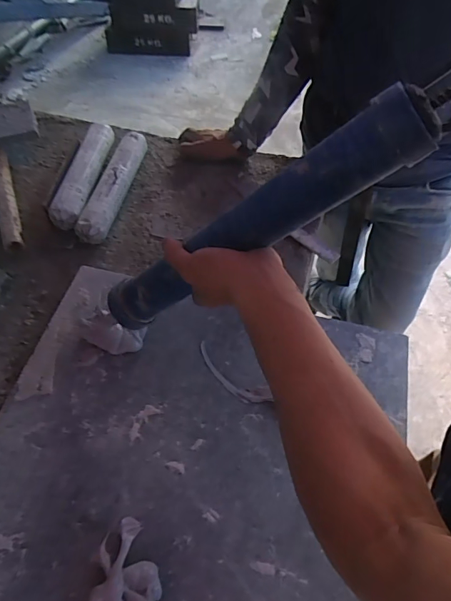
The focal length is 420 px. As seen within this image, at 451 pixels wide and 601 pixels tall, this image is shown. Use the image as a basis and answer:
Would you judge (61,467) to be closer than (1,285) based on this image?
Yes

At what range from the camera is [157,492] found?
0.472 m

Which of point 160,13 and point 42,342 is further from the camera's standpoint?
point 160,13

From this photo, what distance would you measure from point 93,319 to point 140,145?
0.381 metres

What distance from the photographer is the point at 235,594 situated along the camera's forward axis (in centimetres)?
42.0

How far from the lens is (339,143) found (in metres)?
0.336

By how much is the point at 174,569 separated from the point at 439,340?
1.294 meters

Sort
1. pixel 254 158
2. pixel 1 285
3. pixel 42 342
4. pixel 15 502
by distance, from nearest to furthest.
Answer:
pixel 15 502
pixel 42 342
pixel 1 285
pixel 254 158

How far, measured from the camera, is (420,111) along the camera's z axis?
1.000 feet

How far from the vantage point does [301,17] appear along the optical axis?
26.96 inches

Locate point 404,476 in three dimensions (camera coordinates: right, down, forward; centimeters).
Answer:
(12.3, 12.0, 28.7)

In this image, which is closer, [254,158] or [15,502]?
[15,502]

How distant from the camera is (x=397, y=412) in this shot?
527 millimetres

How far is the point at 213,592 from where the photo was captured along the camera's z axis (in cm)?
42.1

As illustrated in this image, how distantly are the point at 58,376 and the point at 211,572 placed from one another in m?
0.294

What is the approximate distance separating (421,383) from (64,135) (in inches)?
48.63

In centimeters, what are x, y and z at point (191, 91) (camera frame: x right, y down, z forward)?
(-18.9, -116.8, 234.6)

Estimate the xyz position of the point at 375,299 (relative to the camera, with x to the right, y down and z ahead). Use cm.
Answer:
(33.8, -0.2, 94.6)

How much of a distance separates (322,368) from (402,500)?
0.102m

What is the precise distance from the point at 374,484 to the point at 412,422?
114.2 centimetres

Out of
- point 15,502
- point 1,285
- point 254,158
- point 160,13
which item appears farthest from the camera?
point 160,13

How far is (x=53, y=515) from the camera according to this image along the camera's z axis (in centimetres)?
45.9

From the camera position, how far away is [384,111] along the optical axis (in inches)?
12.33
